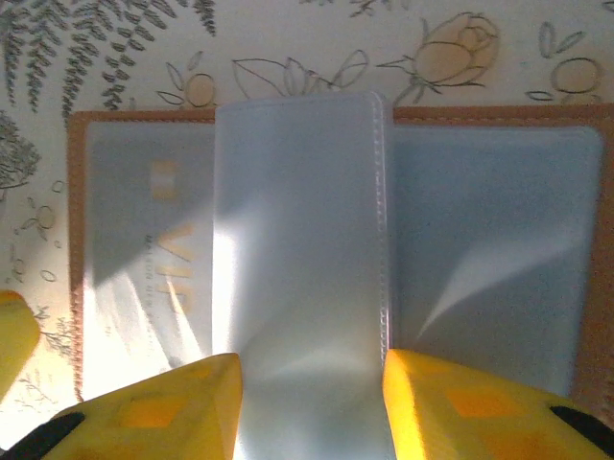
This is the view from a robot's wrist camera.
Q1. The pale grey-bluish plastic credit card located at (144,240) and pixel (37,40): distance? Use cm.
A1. 9.1 cm.

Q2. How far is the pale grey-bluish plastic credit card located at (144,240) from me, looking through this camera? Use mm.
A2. 114 mm.

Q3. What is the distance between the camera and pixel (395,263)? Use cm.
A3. 9.1 cm.

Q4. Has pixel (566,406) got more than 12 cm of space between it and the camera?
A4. No.

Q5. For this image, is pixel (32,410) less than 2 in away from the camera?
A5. No.

